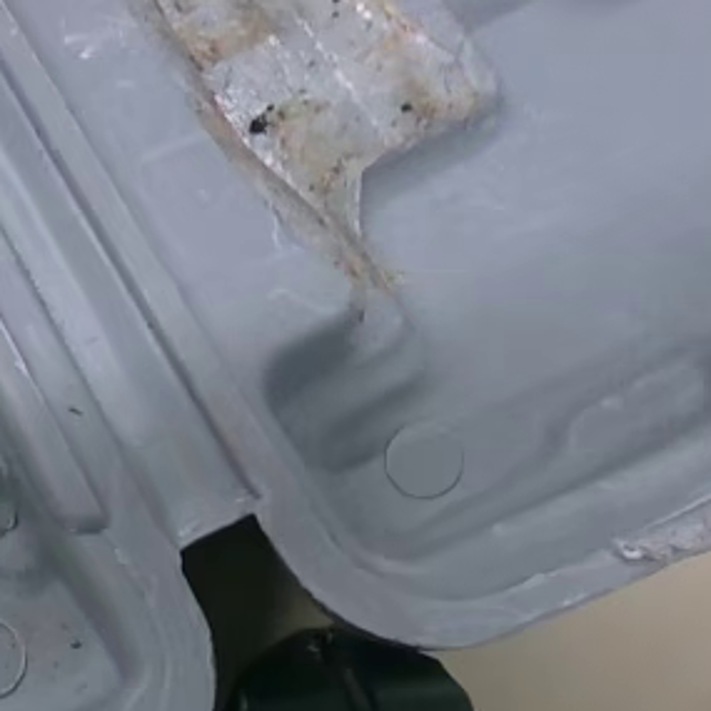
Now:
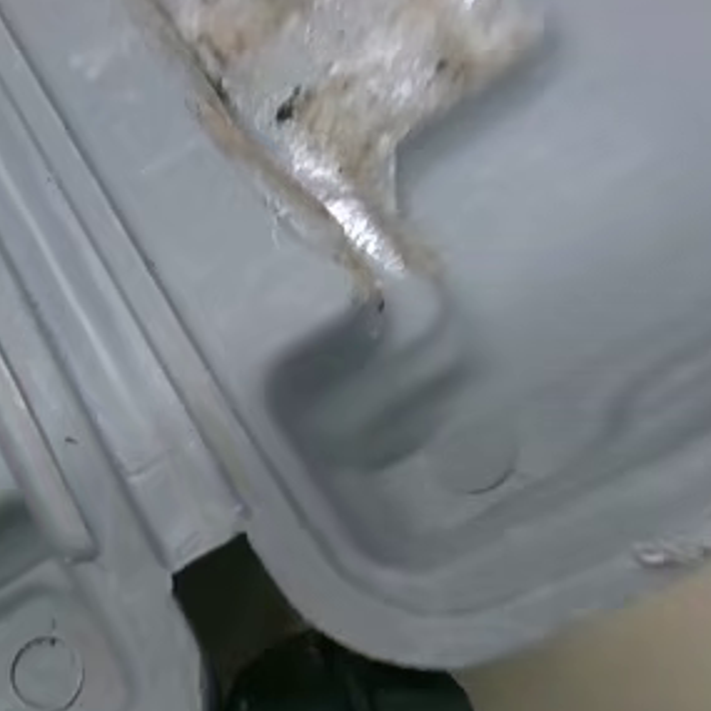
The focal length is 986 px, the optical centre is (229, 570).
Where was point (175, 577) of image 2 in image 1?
moved
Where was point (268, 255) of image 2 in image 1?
moved
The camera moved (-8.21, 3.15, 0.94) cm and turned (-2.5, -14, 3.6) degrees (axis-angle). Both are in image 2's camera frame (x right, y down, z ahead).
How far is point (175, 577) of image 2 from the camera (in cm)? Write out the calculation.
Match in image 1: it moved, so can't triangulate
Estimated depth ≈ 8.5 cm
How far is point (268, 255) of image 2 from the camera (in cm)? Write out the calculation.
Match in image 1: it moved, so can't triangulate
Estimated depth ≈ 9.4 cm
